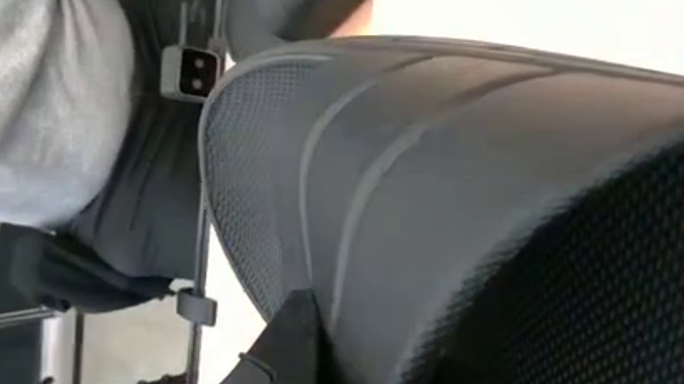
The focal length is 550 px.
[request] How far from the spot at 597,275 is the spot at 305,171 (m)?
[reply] About 0.064 meters
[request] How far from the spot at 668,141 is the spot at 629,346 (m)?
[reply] About 0.069 meters
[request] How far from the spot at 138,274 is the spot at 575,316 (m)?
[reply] About 0.890 meters
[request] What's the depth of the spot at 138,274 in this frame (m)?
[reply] About 0.905 meters
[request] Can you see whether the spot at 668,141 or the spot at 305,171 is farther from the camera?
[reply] The spot at 305,171
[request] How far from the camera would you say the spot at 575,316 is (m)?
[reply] About 0.121 meters
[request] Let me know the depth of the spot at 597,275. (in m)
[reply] About 0.118 meters
